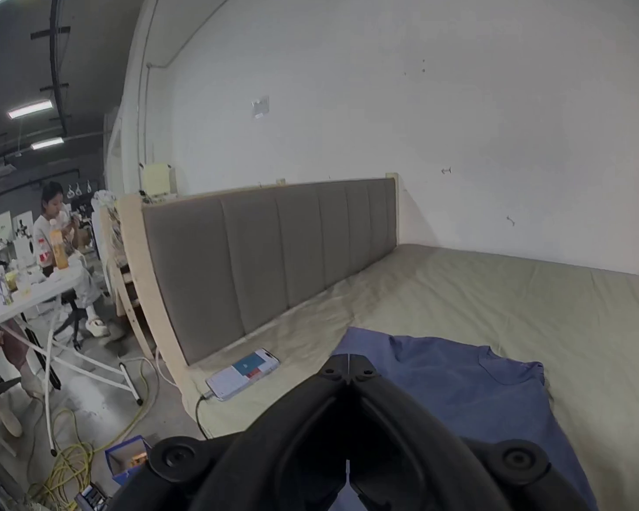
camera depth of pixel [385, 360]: 45.5 cm
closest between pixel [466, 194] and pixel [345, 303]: Pixel [345, 303]
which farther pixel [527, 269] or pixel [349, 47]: Pixel [349, 47]
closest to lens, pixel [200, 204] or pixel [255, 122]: Pixel [200, 204]
